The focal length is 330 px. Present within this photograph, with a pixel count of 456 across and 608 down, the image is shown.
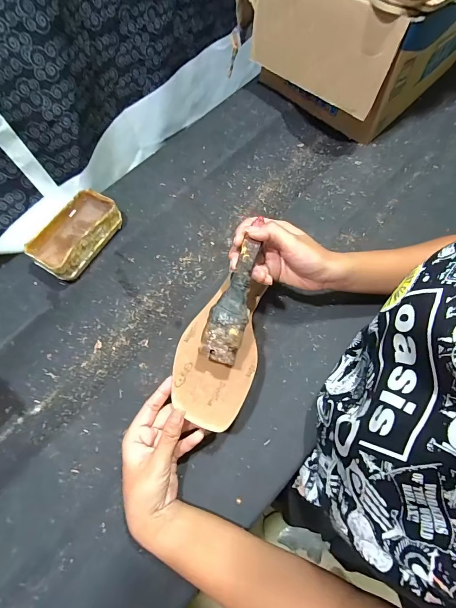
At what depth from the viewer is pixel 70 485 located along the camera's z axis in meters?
0.36

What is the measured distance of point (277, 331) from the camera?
0.42m

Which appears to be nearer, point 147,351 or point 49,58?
point 147,351

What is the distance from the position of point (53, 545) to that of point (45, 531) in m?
0.02

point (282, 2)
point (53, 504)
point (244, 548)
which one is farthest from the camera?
point (282, 2)

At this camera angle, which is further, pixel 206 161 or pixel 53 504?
pixel 206 161

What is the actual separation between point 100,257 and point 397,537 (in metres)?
0.45

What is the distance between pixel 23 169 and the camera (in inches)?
20.53

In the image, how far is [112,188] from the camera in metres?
0.52

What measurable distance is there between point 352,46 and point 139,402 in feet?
1.75

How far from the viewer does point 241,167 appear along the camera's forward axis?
0.54 meters

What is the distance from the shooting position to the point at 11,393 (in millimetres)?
429

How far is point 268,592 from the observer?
282 mm

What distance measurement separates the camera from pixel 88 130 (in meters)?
0.56

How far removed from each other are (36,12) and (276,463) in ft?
2.09

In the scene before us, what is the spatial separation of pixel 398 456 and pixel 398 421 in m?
0.02

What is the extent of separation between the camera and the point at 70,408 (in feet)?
1.35

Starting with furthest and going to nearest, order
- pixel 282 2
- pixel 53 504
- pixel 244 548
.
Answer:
pixel 282 2 → pixel 53 504 → pixel 244 548

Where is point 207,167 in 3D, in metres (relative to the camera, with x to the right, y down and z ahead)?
(-0.034, -0.221, 0.526)

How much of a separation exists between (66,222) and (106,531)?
1.281ft

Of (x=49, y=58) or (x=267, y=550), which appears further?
(x=49, y=58)

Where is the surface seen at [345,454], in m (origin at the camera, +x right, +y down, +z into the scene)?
(0.090, 0.115, 0.249)

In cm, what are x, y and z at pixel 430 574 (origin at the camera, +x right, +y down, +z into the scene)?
(10.4, 13.9, 16.7)
